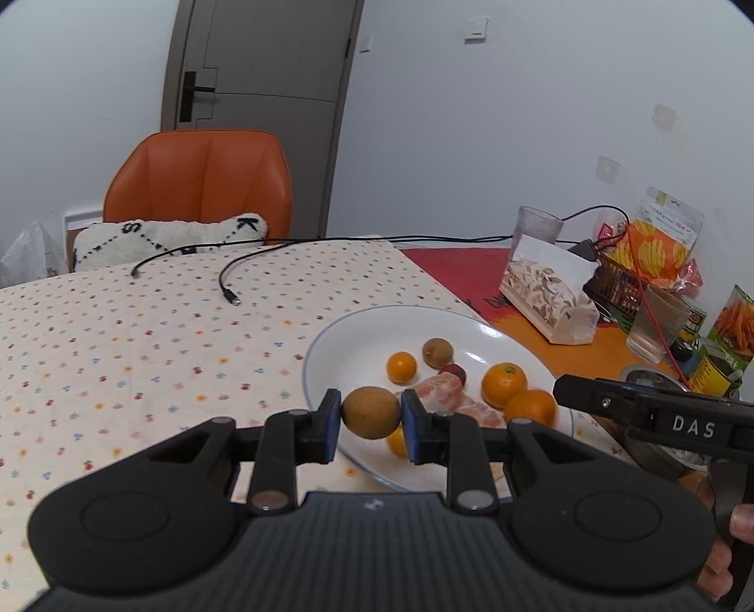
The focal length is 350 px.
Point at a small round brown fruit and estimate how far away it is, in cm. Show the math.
Pixel: (370, 408)
Opposite edges: (371, 386), (371, 439)
Size in the image = 439 − 386 = 53 px
True size ≈ 2.1 cm
Depth = focal length × true size / size in the image = 350 × 2.1 / 53 = 13.9 cm
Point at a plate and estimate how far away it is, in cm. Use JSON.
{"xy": [347, 358], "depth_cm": 27.9}
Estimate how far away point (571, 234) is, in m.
0.743
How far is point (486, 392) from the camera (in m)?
0.272
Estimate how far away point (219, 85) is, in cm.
119.7
